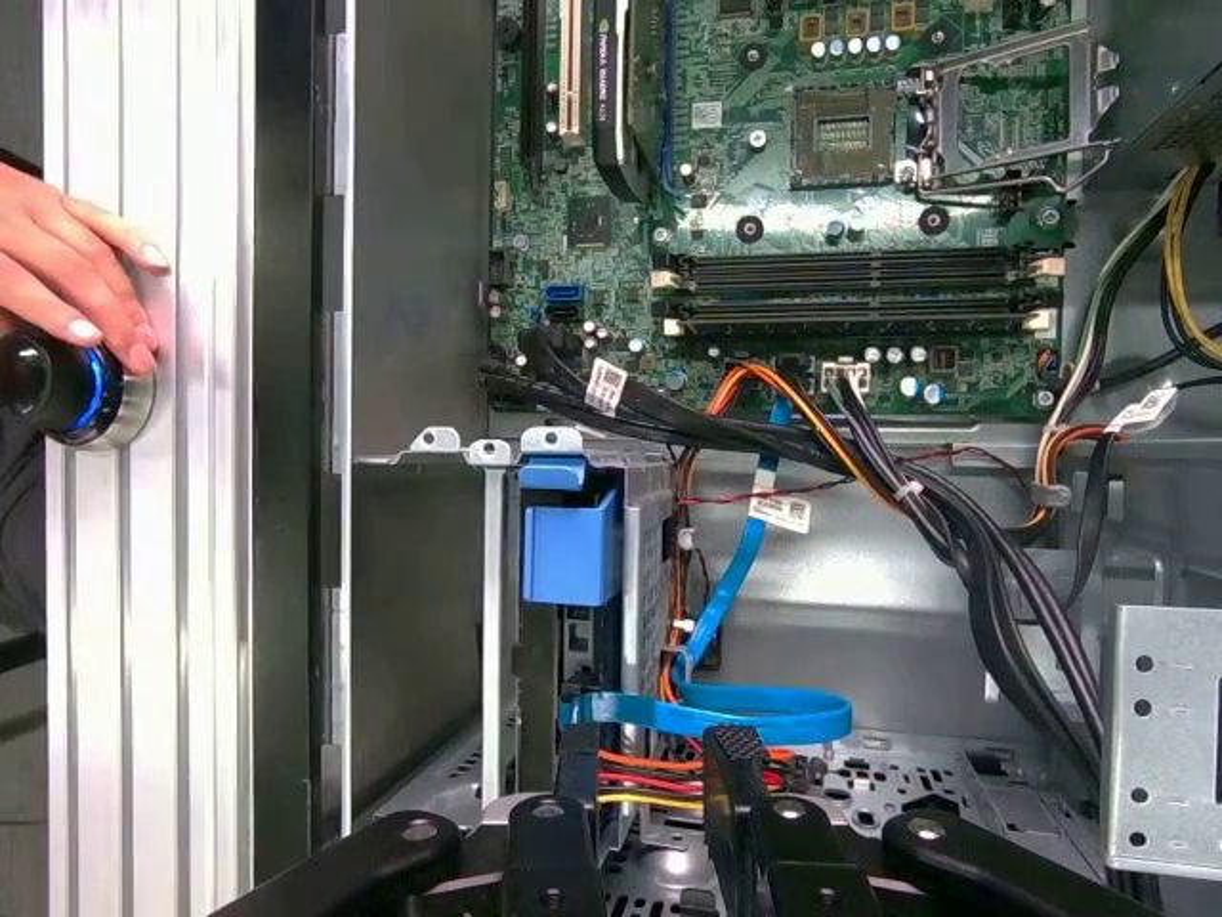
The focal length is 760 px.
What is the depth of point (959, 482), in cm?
32.0
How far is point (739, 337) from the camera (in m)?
0.33
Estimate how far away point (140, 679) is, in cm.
43.5
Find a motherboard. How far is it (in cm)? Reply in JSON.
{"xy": [718, 195], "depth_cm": 33.2}
